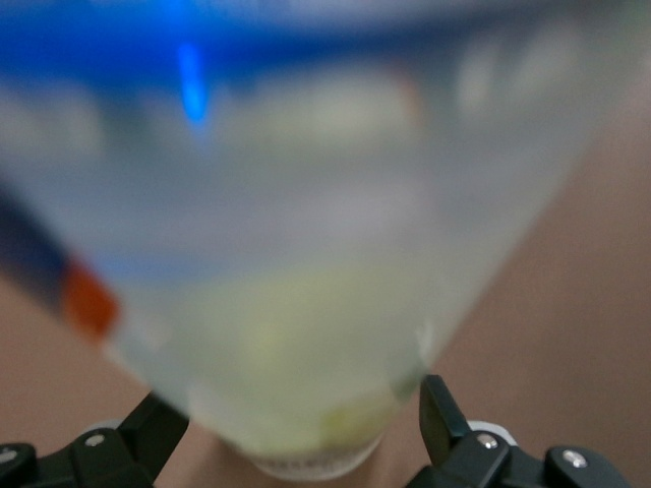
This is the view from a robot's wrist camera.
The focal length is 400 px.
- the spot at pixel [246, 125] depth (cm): 27.7
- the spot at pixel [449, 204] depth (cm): 26.9
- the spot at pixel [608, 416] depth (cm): 19.0
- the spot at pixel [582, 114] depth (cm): 31.1
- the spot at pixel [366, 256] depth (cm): 25.1
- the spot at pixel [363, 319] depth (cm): 23.3
